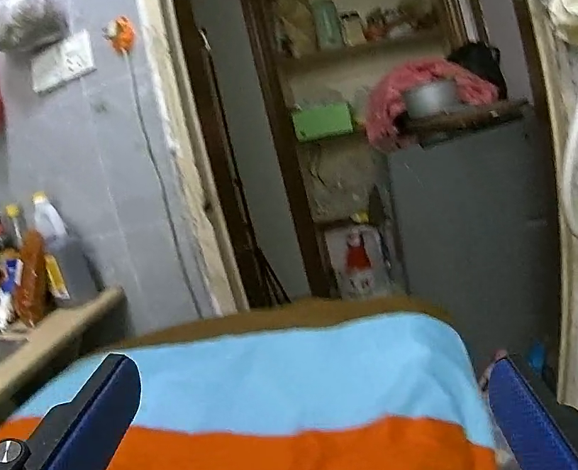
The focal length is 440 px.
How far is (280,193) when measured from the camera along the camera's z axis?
6.758 feet

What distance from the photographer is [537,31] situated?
0.63m

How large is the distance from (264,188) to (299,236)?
11.19 inches

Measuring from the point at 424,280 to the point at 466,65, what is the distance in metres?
0.93

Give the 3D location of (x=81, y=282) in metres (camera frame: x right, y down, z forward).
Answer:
(-0.438, 0.100, 0.847)

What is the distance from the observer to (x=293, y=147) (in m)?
1.98

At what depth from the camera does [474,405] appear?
36.3 centimetres

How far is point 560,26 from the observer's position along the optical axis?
49.6 cm

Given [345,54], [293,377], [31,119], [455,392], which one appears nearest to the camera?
[455,392]

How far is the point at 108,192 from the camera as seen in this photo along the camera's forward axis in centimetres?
84.6

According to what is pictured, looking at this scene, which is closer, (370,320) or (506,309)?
(370,320)

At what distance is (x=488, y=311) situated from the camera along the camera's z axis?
1.14 m

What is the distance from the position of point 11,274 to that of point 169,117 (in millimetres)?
519

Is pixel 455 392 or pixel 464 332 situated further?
pixel 464 332

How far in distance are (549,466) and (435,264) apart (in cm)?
110.7

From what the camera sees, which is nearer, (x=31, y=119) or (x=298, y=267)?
(x=31, y=119)

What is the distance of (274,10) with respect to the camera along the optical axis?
6.145ft

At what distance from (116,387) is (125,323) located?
2.992 ft

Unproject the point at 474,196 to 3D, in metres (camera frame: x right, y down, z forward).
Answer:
(0.479, -0.101, 1.056)

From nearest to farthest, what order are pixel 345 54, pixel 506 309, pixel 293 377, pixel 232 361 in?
pixel 293 377 < pixel 232 361 < pixel 506 309 < pixel 345 54

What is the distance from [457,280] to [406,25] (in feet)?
4.18

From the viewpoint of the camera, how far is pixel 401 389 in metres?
0.37

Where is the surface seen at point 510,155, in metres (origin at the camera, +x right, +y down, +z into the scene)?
(0.571, -0.207, 1.017)
